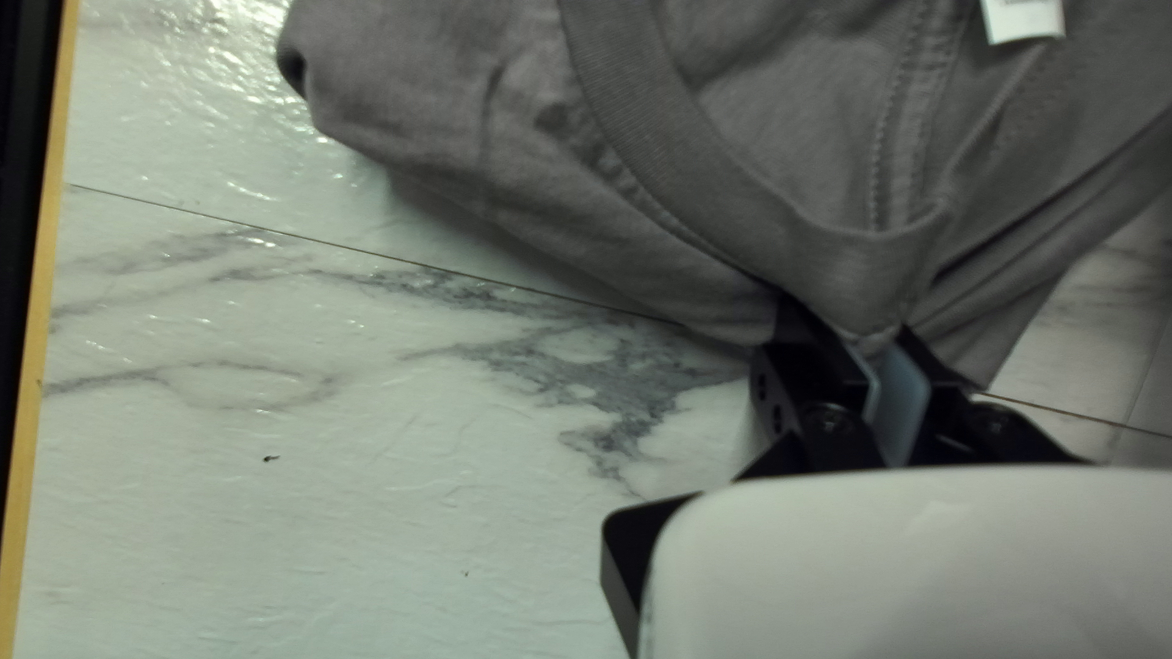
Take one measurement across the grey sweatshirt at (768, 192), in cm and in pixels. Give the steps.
Actual size ≈ 17.7 cm
Opposite edges: (441, 192), (1158, 192)
Size in pixels = 1158 − 441 = 717 px
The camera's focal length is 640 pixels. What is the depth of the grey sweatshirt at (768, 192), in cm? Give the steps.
Depth = focal length × actual size ÷ size in pixels = 640 × 17.7 ÷ 717 = 15.8 cm
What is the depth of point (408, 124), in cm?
13.7
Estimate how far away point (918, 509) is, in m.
0.075
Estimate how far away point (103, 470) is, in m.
0.180
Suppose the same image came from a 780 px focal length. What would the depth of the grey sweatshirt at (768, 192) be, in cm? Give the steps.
Depth = focal length × actual size ÷ size in pixels = 780 × 17.7 ÷ 717 = 19.3 cm
